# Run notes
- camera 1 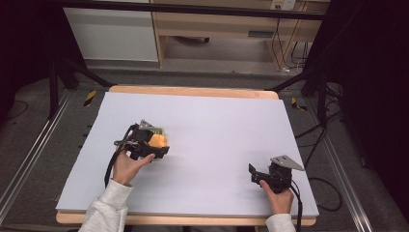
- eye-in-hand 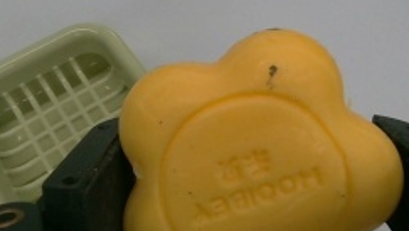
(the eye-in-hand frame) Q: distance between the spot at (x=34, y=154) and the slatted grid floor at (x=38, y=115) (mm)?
20 mm
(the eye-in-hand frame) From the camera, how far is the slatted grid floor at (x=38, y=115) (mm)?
179 mm
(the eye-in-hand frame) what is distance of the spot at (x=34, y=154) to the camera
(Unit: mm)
170 mm
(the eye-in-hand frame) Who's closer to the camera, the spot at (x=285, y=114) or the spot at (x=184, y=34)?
The spot at (x=285, y=114)
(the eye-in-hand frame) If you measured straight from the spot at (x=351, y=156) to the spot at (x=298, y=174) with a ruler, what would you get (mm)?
11 mm
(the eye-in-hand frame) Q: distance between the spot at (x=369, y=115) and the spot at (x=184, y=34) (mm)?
116 mm
